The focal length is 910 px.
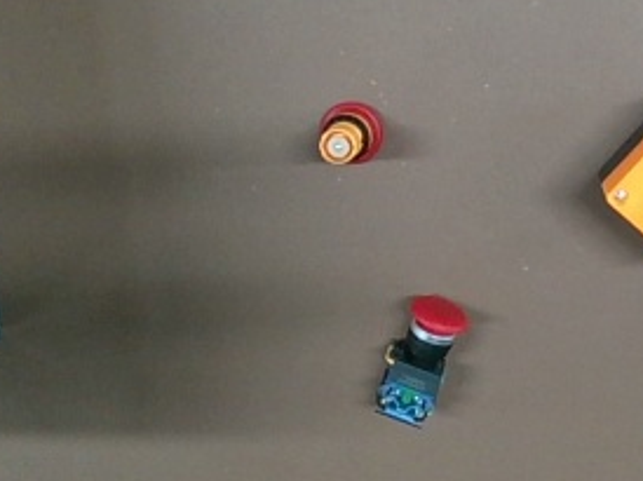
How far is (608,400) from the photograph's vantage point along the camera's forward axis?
0.581m

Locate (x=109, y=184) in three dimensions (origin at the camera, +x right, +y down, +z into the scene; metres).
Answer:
(-0.130, -0.036, 0.608)

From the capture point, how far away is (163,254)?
0.615m

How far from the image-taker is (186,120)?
0.585 m

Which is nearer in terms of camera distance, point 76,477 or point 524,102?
point 524,102

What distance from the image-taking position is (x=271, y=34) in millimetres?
558

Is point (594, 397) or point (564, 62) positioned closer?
point (564, 62)

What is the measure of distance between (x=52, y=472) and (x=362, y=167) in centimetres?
31.4

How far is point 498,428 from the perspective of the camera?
0.603 m

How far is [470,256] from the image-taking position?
572 mm

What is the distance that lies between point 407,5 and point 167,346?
275mm

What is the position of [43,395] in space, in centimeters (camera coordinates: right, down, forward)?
(-18.3, 10.4, 66.4)

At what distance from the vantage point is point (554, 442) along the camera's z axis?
0.598 meters

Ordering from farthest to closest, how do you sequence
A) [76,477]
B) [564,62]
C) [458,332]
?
1. [76,477]
2. [458,332]
3. [564,62]

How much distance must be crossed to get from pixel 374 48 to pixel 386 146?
60mm

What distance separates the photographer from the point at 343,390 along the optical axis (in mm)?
618

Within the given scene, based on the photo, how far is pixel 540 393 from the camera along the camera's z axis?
23.22 inches

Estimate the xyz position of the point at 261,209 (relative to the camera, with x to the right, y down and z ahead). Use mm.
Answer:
(-35, -20, 592)

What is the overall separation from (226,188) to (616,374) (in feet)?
0.910

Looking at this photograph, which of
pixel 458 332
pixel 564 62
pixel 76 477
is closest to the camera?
pixel 564 62

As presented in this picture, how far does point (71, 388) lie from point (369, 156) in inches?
10.48

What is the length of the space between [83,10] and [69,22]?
12 millimetres

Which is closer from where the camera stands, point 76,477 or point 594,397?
point 594,397
